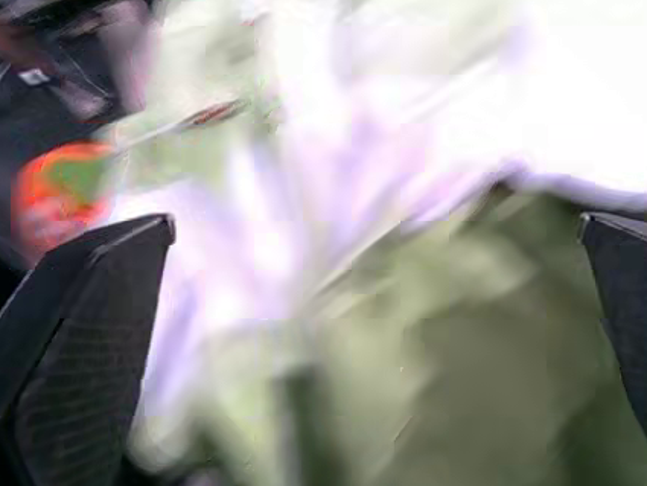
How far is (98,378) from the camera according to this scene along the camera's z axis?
73mm

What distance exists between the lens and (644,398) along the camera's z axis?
83 mm

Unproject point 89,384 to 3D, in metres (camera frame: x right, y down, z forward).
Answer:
(-0.027, 0.016, 0.071)

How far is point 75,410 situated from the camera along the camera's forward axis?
6.8 centimetres

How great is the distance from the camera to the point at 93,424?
7.2 centimetres

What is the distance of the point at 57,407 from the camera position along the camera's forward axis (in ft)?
0.210

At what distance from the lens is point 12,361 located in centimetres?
6.1

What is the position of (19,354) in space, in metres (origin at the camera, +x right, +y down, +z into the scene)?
(-0.031, 0.011, 0.062)

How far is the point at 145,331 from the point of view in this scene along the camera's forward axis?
9.0 centimetres

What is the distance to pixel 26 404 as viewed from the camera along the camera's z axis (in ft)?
0.196

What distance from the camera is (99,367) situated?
0.241ft
